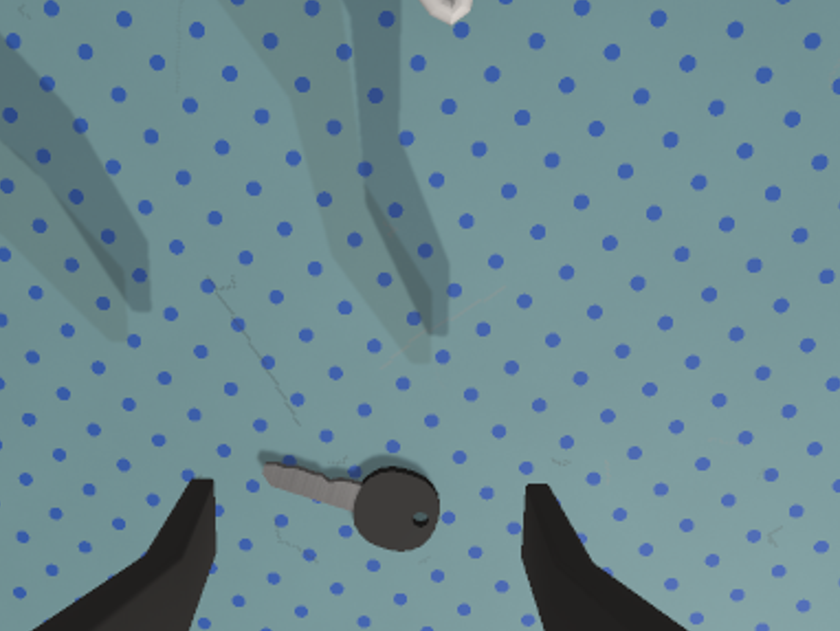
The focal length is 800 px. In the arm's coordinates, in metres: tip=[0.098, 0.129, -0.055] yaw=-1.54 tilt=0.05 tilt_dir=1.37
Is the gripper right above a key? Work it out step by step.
Key: at (370, 502)
Going straight down, the gripper lands at: (377, 444)
Gap right in the picture ~ -0.001 m
Gap up in the picture ~ -0.014 m
Picture right, in the arm's axes = (cos(yaw), sin(yaw)) = (cos(-1.54), sin(-1.54)) = (0.031, -1.000)
Picture up, in the arm's axes = (-sin(yaw), cos(yaw)) = (1.000, 0.031)
Move = gap right * picture right + gap up * picture up = -0.001 * (0.031, -1.000) + (-0.014) * (1.000, 0.031) = (-0.014, 0.001) m
Goal = tip + move = (0.098, 0.129) + (-0.014, 0.001) = (0.084, 0.130) m
Distance to move = sqrt((-0.014)**2 + 0.001**2) = 0.014 m
Lined up (within 0.02 m)? 0.014 < 0.02, so yes
